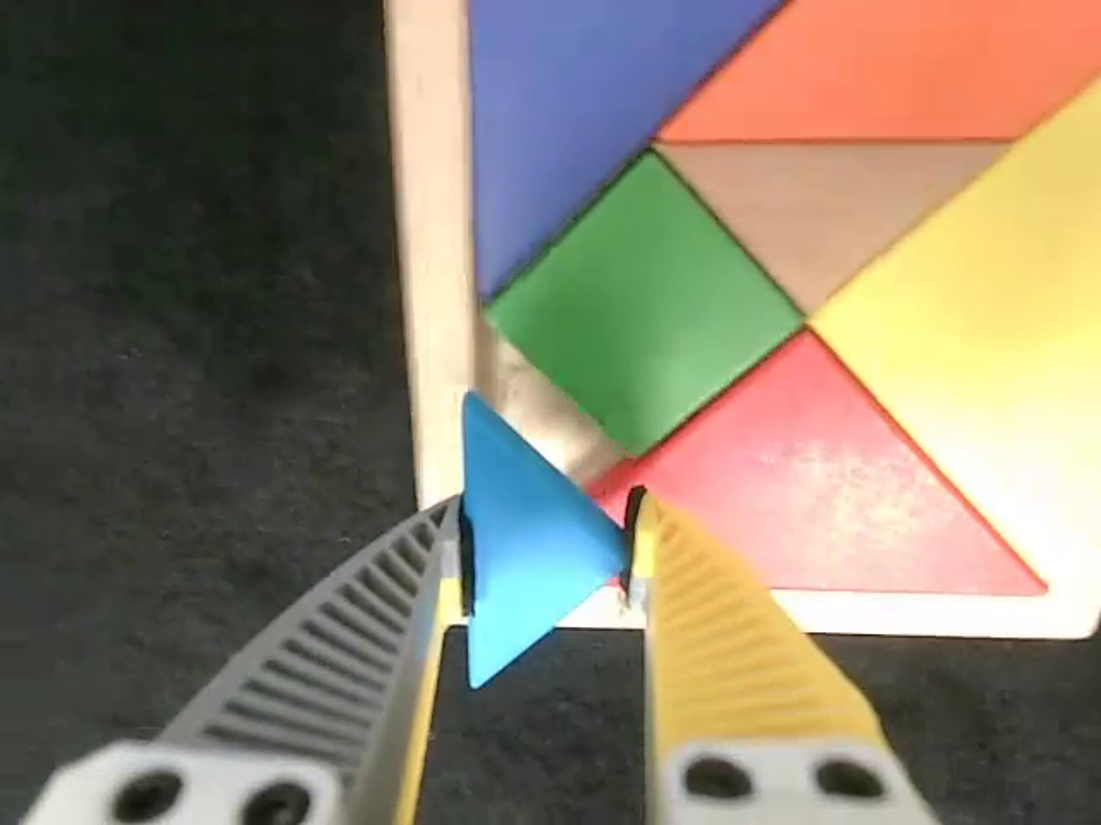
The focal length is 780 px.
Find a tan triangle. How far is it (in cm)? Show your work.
Pixel: (828, 198)
Opposite edges: (833, 143), (835, 290)
Size in pixels = sqrt((835 - 833)^2 + (290 - 143)^2) = 147 px
Real size: about 2.1 cm
Distance = focal length * real size / size in pixels = 780 * 2.1 / 147 = 11.1 cm
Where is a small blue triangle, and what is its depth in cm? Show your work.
Pixel: (516, 576)
Opposite edges: (464, 540), (625, 535)
Size in pixels = sqrt((625 - 464)^2 + (540 - 535)^2) = 161 px
Real size: about 2.4 cm
Distance = focal length * real size / size in pixels = 780 * 2.4 / 161 = 11.6 cm
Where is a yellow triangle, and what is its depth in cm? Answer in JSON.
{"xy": [983, 325], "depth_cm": 11.9}
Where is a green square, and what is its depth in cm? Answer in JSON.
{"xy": [647, 318], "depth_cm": 12.2}
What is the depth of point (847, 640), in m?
0.151
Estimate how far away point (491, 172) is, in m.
0.117
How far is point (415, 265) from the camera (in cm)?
12.4
